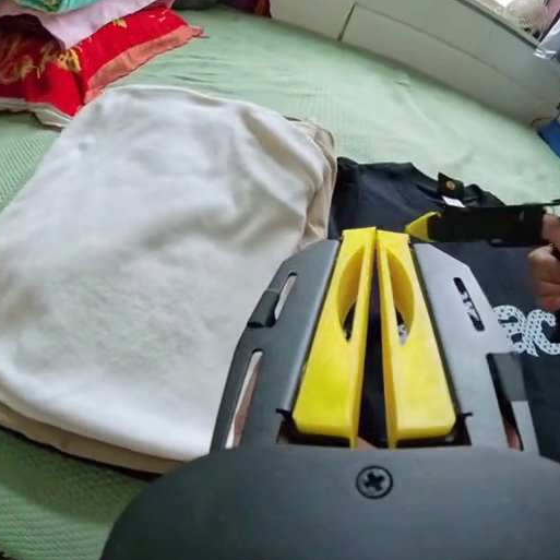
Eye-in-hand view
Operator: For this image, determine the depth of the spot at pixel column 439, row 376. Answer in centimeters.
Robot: 6.6
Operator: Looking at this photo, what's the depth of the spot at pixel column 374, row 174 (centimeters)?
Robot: 45.8
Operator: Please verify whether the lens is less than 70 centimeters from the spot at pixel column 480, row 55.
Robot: No.
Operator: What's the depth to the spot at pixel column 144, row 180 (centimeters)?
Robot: 23.2
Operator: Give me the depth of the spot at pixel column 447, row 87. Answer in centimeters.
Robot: 110.0
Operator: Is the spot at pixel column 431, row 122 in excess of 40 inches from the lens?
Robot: No.
